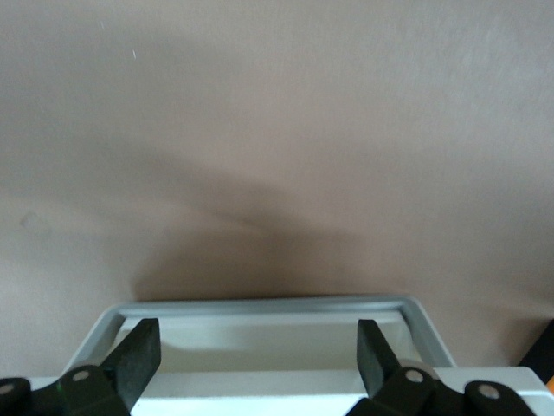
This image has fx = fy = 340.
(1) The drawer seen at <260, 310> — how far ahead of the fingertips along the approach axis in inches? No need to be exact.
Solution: Around 5 inches forward.
